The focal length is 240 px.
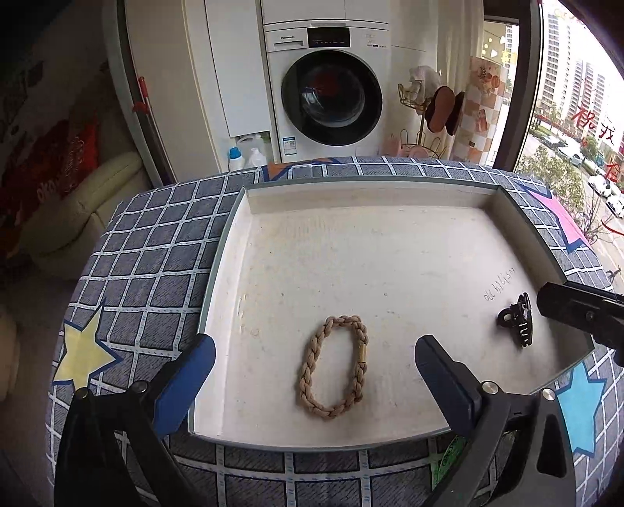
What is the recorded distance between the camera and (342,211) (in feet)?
0.750

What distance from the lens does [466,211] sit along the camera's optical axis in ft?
0.742

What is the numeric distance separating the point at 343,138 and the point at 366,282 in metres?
1.067

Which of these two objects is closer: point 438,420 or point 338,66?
point 438,420

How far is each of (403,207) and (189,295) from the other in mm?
219

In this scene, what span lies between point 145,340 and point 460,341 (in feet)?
0.789

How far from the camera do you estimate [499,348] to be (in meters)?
0.130

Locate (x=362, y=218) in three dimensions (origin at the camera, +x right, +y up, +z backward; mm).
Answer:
(45, 45, -221)

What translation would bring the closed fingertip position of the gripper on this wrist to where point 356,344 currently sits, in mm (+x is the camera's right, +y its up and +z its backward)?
(27, -15, -14)

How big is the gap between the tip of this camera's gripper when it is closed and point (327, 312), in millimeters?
34

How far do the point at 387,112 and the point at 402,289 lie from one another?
4.123 feet

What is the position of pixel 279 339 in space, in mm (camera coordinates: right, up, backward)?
(-23, -48, -153)

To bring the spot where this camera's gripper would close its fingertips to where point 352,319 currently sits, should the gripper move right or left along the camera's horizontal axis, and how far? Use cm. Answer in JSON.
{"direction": "right", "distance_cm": 2.5}

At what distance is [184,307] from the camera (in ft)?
0.576

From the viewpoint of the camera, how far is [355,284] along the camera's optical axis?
0.576 ft

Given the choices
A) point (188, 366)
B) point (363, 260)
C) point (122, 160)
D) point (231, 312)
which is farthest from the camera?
point (122, 160)

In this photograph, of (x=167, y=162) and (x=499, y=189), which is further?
(x=167, y=162)

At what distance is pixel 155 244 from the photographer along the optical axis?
0.227 metres

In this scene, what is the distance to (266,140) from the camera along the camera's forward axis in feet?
3.873

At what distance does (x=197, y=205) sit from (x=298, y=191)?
135 mm

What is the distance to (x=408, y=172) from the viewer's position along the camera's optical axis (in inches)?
10.85

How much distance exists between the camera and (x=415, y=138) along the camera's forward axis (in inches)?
46.24

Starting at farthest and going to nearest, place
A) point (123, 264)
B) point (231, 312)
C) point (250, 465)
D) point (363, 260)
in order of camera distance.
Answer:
point (123, 264), point (363, 260), point (231, 312), point (250, 465)

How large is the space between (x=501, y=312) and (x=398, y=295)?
3.48 inches

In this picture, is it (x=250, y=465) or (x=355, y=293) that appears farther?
(x=355, y=293)

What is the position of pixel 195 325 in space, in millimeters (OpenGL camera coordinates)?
(-91, -45, -165)

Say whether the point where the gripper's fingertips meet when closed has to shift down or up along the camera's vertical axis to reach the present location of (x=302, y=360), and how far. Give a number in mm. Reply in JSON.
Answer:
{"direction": "down", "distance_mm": 24}
